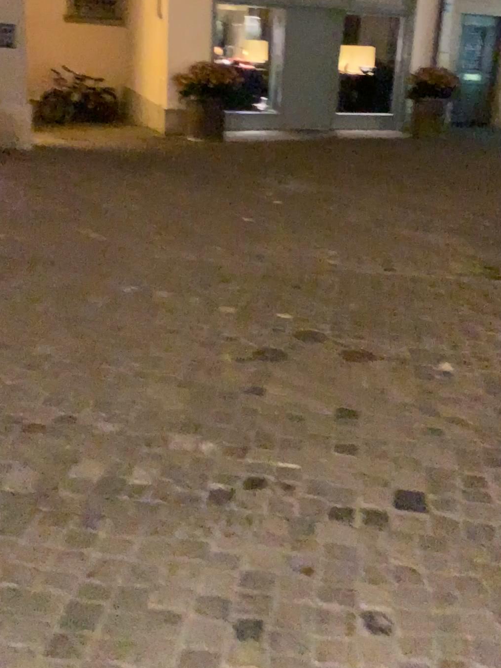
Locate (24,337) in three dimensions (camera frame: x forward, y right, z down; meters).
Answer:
(3.78, -1.06, 0.01)

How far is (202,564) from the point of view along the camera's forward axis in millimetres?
2294

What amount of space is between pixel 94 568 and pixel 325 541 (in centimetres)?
67

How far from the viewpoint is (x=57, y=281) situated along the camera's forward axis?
4.58 meters

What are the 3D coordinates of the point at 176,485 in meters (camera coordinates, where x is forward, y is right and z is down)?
(2.67, -0.24, 0.50)

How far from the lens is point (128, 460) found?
2.81 meters

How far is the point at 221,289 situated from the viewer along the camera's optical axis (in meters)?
4.61

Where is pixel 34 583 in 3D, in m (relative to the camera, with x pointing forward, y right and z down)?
(2.18, -0.57, 0.66)

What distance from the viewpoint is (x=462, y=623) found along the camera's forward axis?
6.87 feet

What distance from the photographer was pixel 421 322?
4.20 m

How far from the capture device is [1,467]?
2.74 m

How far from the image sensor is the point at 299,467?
2800 millimetres

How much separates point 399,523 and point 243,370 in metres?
1.20

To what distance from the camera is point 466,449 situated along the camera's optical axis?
2.96 meters

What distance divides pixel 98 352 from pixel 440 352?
5.31ft
